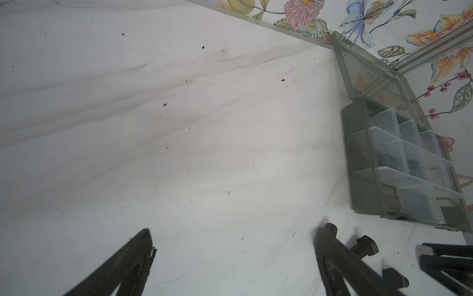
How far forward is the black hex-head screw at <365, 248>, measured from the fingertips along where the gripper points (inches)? ~3.5 in
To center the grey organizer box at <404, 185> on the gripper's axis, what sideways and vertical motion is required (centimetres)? right 32.3 cm, down 11.9 cm
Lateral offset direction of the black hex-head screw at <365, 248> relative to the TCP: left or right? right
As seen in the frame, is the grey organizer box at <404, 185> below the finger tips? no
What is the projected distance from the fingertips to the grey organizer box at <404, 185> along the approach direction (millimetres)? ~183 mm
